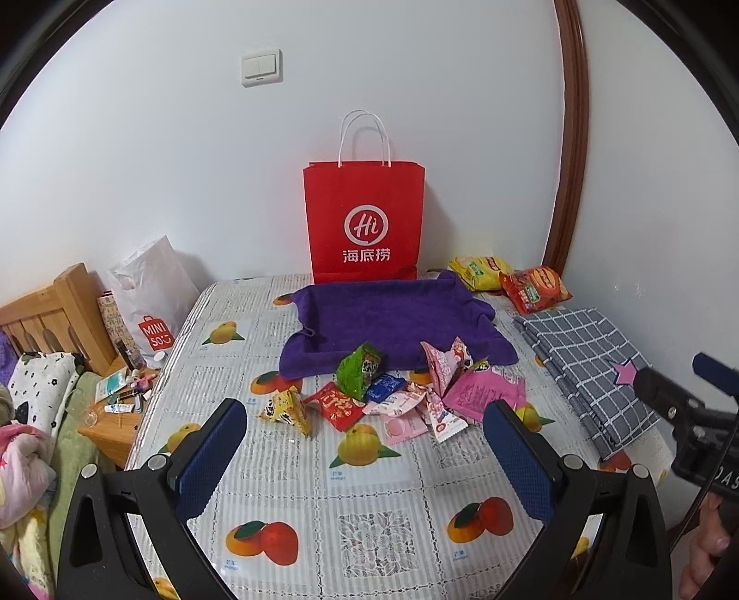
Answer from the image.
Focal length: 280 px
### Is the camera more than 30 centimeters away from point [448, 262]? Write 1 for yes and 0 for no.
1

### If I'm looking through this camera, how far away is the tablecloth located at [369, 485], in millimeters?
286

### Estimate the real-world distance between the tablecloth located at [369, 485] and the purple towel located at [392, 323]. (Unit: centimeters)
30.4

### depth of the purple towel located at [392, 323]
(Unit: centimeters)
52.5

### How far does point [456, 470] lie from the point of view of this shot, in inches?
11.7

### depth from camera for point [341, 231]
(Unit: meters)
0.527

